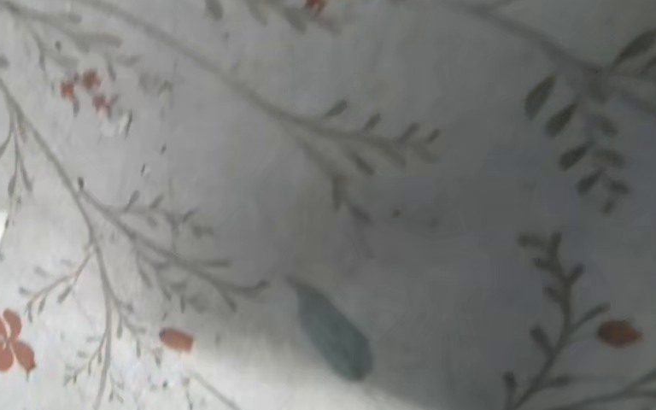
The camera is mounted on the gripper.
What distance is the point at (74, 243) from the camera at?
Approximately 12.7 cm.

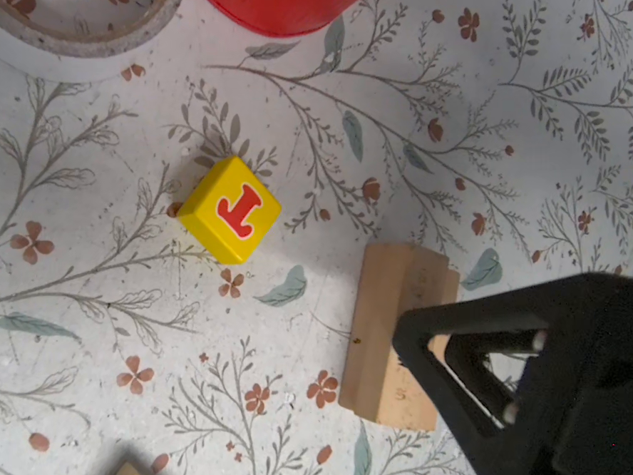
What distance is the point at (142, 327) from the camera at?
Approximately 18.1 cm.

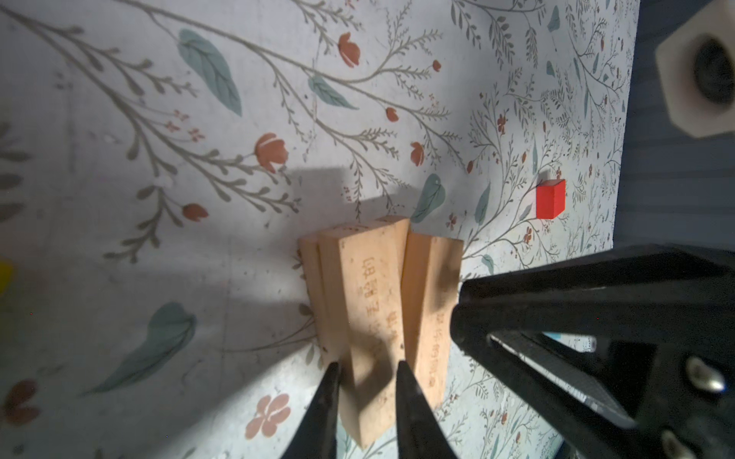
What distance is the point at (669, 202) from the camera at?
Approximately 46.7 cm.

